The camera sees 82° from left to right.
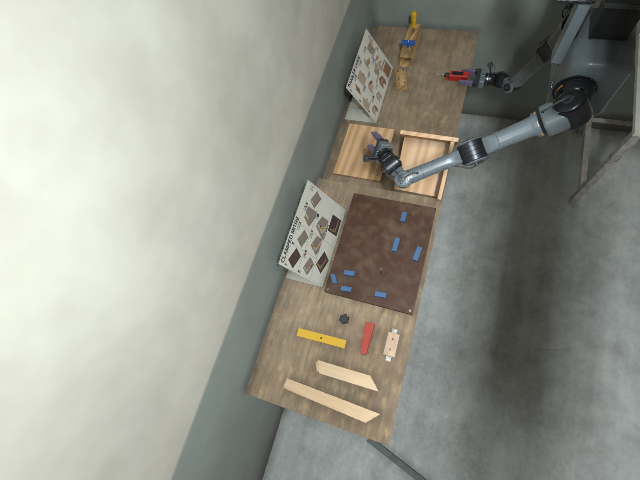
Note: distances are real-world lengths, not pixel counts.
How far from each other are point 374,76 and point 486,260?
1401 millimetres

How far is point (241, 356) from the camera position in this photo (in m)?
1.579

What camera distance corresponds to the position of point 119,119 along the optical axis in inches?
29.63

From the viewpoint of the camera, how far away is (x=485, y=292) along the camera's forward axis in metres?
2.423

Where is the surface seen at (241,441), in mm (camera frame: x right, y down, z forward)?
(-381, 979, 1794)

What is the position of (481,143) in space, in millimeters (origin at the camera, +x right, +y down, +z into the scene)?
(618, -369, 1413)

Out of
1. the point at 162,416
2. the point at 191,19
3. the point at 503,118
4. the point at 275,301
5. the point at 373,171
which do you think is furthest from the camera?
the point at 503,118

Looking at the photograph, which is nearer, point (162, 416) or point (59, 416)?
point (59, 416)

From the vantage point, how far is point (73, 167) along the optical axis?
681mm

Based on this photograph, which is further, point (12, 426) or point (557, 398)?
point (557, 398)

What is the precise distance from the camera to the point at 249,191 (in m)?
1.336

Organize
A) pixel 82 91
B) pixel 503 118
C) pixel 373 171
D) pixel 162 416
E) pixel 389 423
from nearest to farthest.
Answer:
pixel 82 91
pixel 162 416
pixel 389 423
pixel 373 171
pixel 503 118

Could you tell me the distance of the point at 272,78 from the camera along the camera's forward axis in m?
1.319

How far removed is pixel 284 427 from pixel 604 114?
3.021 meters

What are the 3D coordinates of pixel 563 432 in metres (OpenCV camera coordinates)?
(1.368, 1.082, 2.075)

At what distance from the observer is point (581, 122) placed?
4.104 ft

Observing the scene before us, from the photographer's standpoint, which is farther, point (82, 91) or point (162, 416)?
point (162, 416)

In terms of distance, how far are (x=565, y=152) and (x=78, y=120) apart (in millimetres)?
3012

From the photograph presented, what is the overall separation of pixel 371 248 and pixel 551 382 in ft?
4.656

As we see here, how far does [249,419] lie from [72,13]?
1.759 meters

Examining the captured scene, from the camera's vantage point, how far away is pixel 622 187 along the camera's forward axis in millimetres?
2505

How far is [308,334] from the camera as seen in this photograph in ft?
5.585

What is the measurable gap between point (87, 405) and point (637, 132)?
245.4 centimetres
